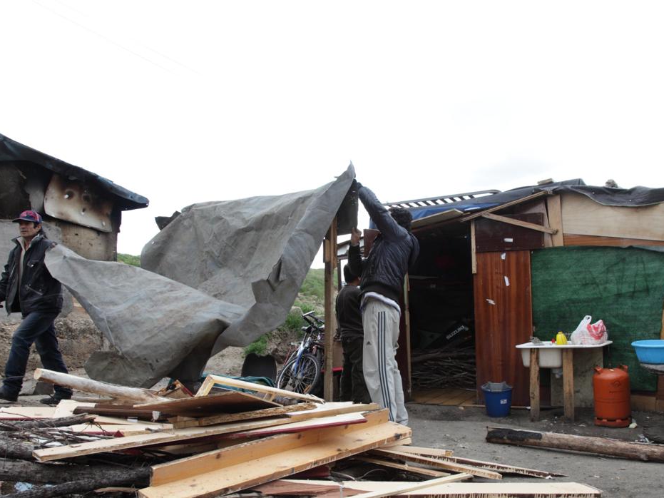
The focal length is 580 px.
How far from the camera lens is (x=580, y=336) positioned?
21.6 ft

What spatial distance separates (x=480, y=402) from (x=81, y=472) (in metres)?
5.77

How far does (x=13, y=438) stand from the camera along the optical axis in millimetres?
3219

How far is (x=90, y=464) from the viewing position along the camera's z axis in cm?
298

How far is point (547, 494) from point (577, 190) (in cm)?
465

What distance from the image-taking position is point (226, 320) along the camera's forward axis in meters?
4.31

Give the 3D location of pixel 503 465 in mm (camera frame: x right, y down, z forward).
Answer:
(1167, 1475, 3909)

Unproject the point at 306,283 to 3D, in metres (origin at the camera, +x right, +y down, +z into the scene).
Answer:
(-0.86, 1.18, 19.95)

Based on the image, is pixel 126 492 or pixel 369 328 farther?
pixel 369 328

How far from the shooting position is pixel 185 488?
273 cm

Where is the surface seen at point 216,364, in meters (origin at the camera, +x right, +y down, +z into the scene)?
(-1.98, 1.99, 10.13)

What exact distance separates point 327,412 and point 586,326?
4027mm

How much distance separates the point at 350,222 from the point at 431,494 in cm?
321

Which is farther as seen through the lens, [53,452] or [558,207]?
[558,207]

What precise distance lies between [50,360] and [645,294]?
637cm

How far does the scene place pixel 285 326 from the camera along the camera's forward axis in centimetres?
1181

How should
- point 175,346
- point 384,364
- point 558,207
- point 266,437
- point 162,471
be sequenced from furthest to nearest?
point 558,207 → point 384,364 → point 175,346 → point 266,437 → point 162,471

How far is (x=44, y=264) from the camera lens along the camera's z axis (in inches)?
213

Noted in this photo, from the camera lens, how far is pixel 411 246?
5646 millimetres

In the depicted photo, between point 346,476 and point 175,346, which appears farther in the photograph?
point 175,346

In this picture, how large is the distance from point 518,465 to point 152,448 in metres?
2.85

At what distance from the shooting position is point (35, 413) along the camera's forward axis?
4164mm

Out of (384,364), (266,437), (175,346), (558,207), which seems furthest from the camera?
(558,207)
